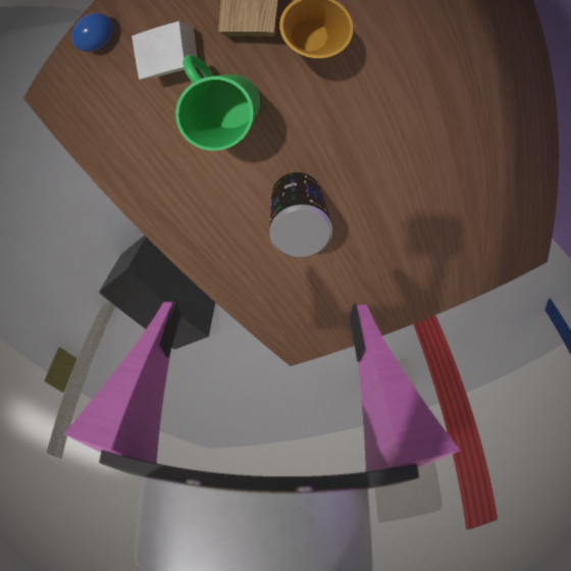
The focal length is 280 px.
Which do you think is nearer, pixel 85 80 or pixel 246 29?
pixel 246 29

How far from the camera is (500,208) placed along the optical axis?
395 millimetres

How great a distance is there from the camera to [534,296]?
6.064 ft

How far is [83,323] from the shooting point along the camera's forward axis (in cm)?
197.9

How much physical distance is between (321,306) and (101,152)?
1.636ft

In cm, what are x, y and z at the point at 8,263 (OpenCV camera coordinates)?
(-229.2, -18.1, 145.8)

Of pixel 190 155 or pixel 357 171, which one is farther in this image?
pixel 357 171

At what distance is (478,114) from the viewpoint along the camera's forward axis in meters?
0.284

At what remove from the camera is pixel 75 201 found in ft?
3.930

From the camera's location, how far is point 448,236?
0.444m

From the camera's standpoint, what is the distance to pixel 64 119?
0.888 ft

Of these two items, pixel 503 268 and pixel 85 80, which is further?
pixel 503 268

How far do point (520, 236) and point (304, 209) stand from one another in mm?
504

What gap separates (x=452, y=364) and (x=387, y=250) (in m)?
1.032

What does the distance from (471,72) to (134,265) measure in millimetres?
1384

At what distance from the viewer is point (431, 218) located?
1.377ft

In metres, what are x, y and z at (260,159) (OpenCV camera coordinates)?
(-0.035, -0.174, 0.355)
